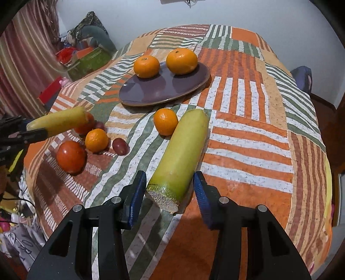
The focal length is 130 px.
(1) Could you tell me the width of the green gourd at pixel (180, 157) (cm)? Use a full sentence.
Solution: Side to side, the width of the green gourd at pixel (180, 157) is about 3.2 cm.
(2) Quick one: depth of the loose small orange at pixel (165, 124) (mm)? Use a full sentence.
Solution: The distance between the lens and the loose small orange at pixel (165, 124) is 151 mm.
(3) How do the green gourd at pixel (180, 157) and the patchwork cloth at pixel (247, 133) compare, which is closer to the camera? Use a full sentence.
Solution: Comparing the green gourd at pixel (180, 157) and the patchwork cloth at pixel (247, 133), the smaller distance from the camera belongs to the green gourd.
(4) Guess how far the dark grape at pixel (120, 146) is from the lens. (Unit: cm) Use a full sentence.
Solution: The dark grape at pixel (120, 146) is at a depth of 16.1 cm.
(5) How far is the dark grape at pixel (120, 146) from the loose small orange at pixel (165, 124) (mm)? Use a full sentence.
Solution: The dark grape at pixel (120, 146) and the loose small orange at pixel (165, 124) sit about 64 mm from each other.
